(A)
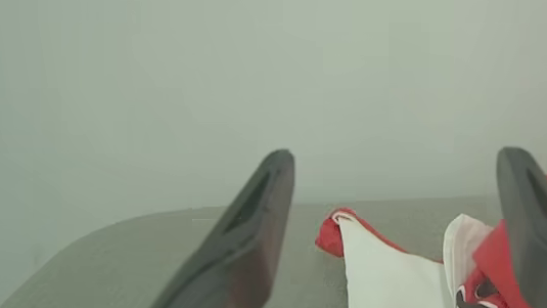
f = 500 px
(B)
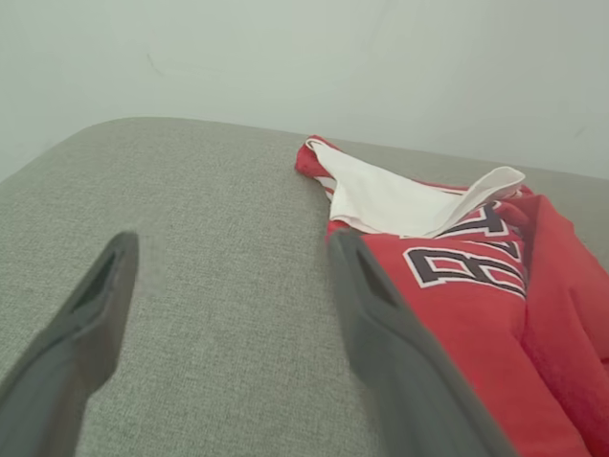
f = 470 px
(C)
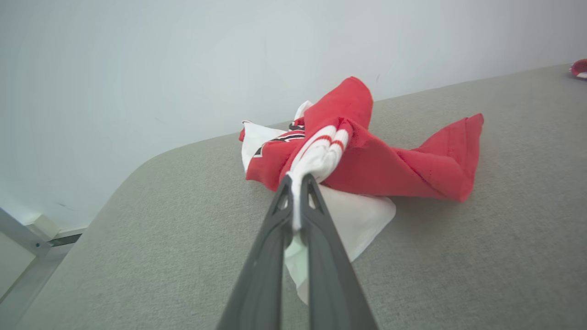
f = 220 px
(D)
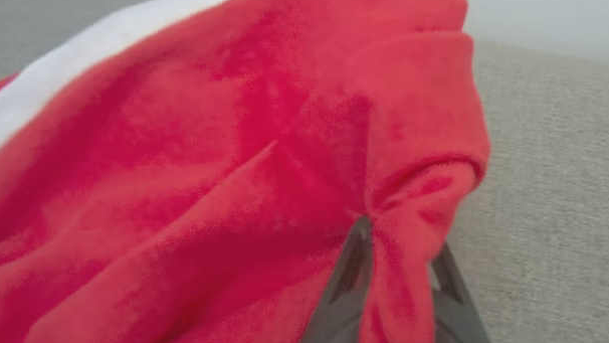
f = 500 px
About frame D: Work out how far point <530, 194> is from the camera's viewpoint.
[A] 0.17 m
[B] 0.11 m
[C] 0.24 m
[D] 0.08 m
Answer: [A]
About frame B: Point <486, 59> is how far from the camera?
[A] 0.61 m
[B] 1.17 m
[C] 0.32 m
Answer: [A]
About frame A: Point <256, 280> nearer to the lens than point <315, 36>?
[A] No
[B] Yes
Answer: [B]
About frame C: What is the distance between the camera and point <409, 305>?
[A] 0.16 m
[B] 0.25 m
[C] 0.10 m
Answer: [A]
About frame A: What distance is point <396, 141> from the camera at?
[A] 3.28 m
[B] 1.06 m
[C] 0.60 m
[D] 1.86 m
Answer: [C]
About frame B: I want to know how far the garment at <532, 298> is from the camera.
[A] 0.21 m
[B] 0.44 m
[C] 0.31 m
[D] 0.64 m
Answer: [A]
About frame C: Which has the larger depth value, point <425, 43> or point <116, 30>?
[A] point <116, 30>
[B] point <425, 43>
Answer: [B]
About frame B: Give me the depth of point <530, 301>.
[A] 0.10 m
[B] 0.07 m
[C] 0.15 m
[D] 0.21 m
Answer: [D]
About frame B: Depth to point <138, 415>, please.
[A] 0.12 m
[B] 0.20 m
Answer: [B]
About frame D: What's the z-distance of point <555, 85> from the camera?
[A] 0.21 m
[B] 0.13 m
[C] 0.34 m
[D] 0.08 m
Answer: [A]
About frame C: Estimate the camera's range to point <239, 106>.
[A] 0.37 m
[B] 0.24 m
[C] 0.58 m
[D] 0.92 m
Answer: [C]
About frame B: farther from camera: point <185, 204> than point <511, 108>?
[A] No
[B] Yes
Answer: [A]
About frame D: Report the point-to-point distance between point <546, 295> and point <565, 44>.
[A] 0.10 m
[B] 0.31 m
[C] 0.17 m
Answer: [B]
